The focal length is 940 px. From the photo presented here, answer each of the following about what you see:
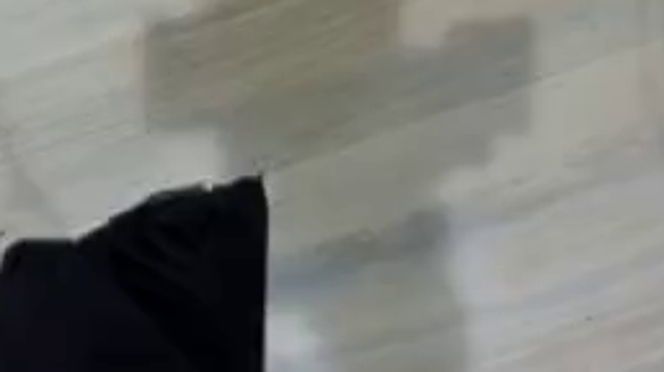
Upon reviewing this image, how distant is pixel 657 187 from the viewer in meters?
0.514

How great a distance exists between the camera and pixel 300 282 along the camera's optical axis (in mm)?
507

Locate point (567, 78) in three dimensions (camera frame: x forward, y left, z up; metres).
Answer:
(0.496, -0.121, 0.056)

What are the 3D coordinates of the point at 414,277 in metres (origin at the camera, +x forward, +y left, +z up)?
(0.513, -0.044, -0.049)

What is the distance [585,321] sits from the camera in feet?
1.734

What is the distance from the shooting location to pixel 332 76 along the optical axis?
1.583ft

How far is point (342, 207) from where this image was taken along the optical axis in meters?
0.500

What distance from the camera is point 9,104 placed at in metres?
0.469

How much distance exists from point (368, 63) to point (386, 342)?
15.3 cm

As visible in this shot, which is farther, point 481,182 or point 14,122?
point 481,182

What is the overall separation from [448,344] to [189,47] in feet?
0.699

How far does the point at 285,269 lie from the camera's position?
1.653 feet

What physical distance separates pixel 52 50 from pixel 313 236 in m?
0.166

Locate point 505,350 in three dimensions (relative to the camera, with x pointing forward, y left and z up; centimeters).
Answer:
(52.8, -9.4, -8.9)

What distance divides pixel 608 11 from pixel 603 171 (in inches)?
3.31

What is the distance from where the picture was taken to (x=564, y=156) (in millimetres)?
505

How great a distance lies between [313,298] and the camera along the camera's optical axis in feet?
1.673

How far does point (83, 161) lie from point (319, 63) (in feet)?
0.432

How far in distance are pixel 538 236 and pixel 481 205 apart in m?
0.036

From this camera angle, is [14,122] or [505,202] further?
[505,202]
